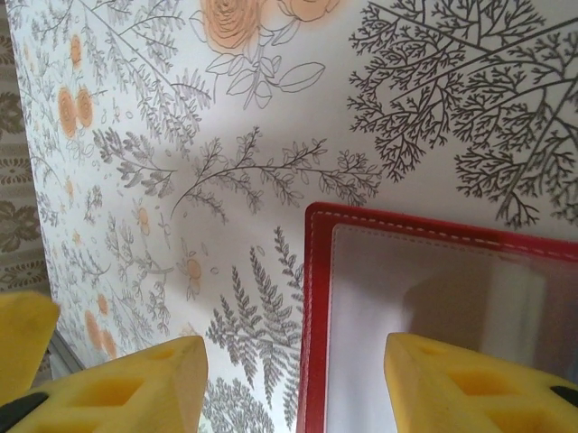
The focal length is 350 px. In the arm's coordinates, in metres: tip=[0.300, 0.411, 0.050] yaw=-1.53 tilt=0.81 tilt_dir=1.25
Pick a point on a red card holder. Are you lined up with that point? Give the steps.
Red card holder: at (492, 292)
Going straight down, the gripper lands at: (364, 309)
Gap right in the image ≈ 0.037 m
Gap up in the image ≈ 0.016 m
Image right, in the arm's axes = (cos(yaw), sin(yaw)) = (cos(-1.53), sin(-1.53)) = (0.041, -0.999)
Image up, in the arm's axes = (-sin(yaw), cos(yaw)) = (0.999, 0.041)
Move = gap right × image right + gap up × image up = 0.037 × (0.041, -0.999) + 0.016 × (0.999, 0.041) = (0.018, -0.036) m
New position = tip + move = (0.300, 0.411) + (0.018, -0.036) = (0.318, 0.375) m
Length of the move = √(0.018² + (-0.036)²) = 0.040 m
Lined up (within 0.02 m)? 0.040 ≥ 0.02, so no
